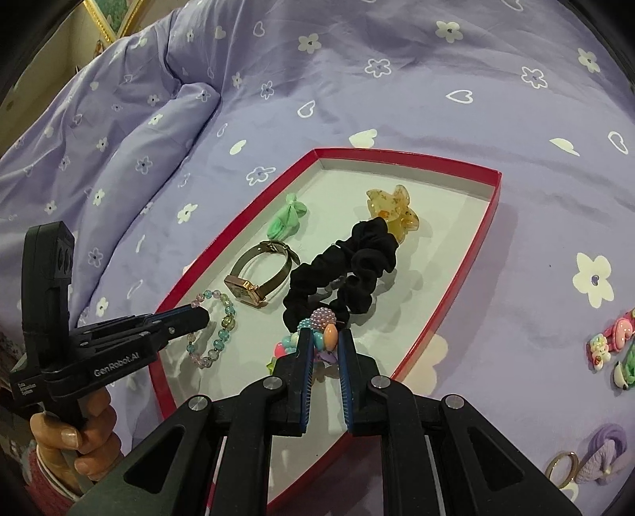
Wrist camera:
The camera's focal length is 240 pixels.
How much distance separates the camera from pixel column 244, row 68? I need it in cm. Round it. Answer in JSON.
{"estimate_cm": 39}
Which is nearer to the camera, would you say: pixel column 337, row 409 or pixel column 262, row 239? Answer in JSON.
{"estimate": "pixel column 337, row 409"}
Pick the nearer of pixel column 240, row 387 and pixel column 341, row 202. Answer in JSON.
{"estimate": "pixel column 240, row 387"}
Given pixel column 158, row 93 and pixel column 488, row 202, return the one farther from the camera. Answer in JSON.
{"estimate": "pixel column 158, row 93"}
